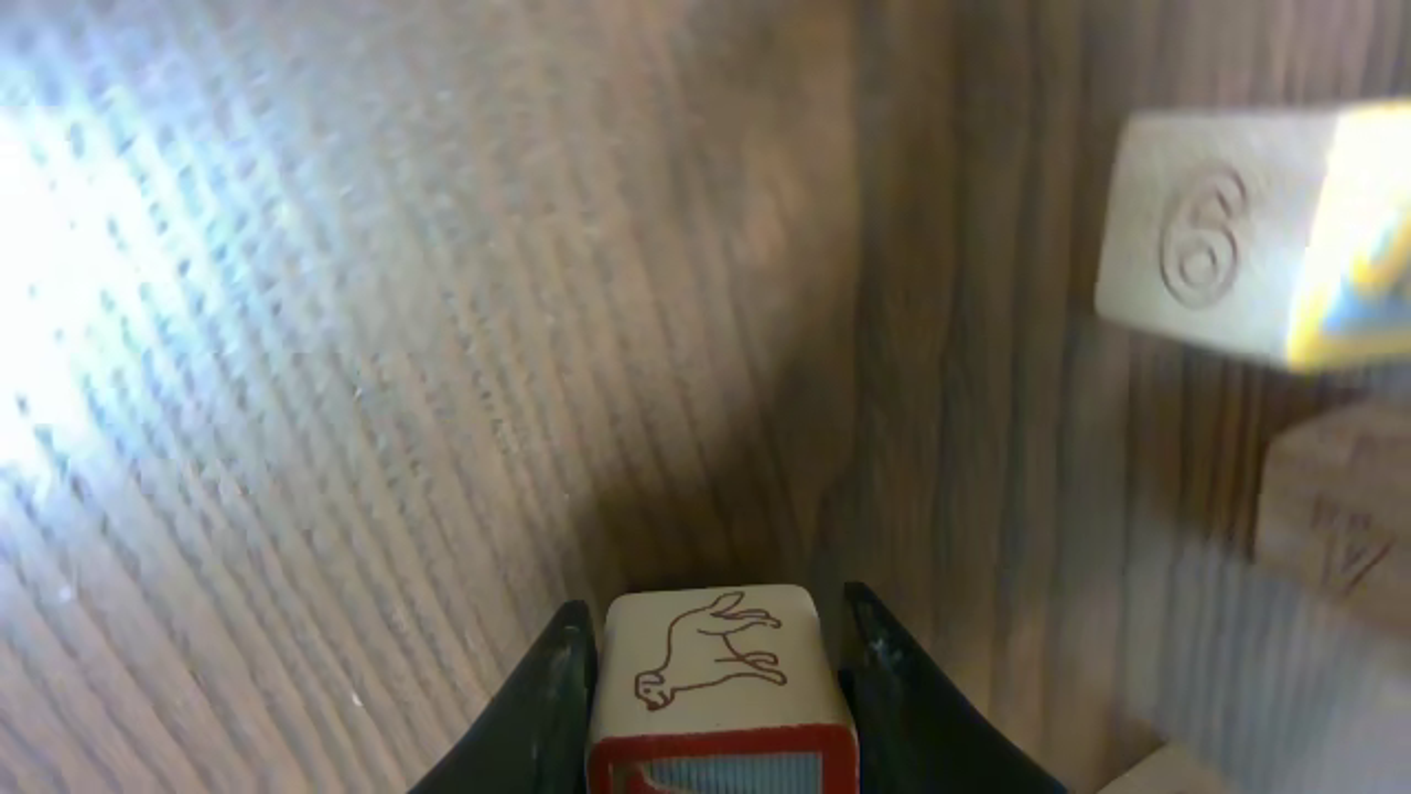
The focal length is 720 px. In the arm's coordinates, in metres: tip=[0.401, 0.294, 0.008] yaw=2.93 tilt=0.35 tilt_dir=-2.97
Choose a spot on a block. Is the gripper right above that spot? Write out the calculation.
Block: at (722, 717)
Where the gripper would land: (696, 655)
Error right in the picture ~ -0.003 m
Error up in the picture ~ 0.006 m, ignoring height (the point only appears below the landing spot because of the viewpoint)
Picture right, in the arm's axes = (cos(yaw), sin(yaw)) = (cos(2.93), sin(2.93)) = (-0.978, 0.210)
Picture up, in the arm's axes = (-sin(yaw), cos(yaw)) = (-0.210, -0.978)
Move = error right * picture right + error up * picture up = -0.003 * (-0.978, 0.210) + 0.006 * (-0.210, -0.978) = (0.002, -0.006) m
Goal = tip + move = (0.401, 0.294) + (0.002, -0.006) = (0.403, 0.288) m
Distance to move = sqrt(0.002**2 + (-0.006)**2) = 0.006 m
Lined up (within 0.02 m)? 0.006 < 0.02, so yes
